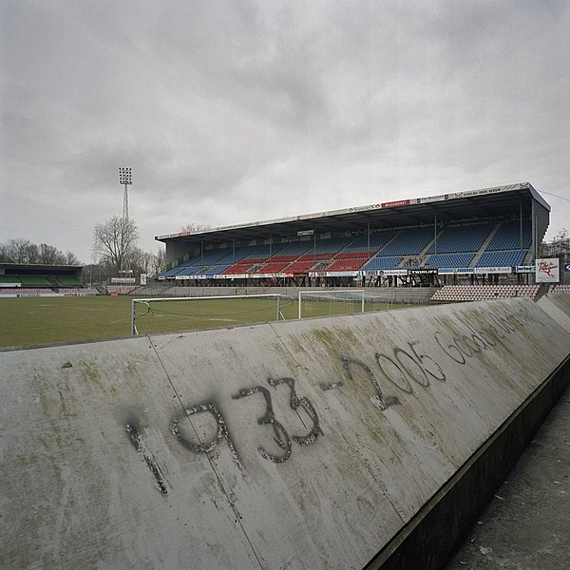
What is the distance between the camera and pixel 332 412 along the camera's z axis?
8.34 ft

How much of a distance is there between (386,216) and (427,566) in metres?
37.9

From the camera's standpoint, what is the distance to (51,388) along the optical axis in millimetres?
1751

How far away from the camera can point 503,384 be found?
14.7 ft

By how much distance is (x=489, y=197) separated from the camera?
30047 mm

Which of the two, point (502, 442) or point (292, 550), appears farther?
point (502, 442)

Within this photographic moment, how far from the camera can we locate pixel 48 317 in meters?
17.6

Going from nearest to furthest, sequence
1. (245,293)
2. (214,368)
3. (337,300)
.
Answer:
(214,368) → (337,300) → (245,293)

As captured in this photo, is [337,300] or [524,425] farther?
[337,300]

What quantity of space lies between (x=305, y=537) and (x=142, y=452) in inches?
35.3

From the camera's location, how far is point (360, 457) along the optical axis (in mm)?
2357

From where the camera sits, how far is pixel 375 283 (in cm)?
3950

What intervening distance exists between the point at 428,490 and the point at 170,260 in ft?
193

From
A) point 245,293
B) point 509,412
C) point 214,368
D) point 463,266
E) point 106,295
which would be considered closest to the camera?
point 214,368

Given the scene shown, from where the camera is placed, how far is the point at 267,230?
47000 millimetres

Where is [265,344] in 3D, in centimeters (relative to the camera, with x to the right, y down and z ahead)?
(-14, 44, 274)

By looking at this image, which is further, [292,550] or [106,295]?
[106,295]

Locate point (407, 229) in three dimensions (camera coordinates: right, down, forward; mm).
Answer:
(13540, -6164, 40812)

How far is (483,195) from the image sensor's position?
29203 mm

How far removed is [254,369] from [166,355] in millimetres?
584

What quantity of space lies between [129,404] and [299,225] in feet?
140

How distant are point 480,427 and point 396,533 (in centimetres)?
175

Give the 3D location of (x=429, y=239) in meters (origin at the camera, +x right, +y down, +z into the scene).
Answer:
(14.74, -4.59, 37.44)
